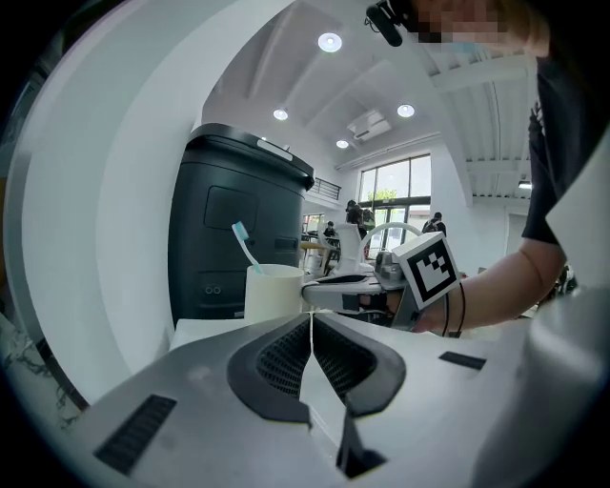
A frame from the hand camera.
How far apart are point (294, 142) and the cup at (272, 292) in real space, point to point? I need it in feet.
21.1 ft
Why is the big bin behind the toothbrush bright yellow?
It isn't yellow; it's dark, nearly black.
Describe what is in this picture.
A fisheye view past gripper jaws shows a toothbrush in a pale cup beside a large dark bin, with a person's arm near a second device in a bright, high-ceilinged room.
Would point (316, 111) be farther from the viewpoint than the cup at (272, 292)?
Yep
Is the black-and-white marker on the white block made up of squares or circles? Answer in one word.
Squares
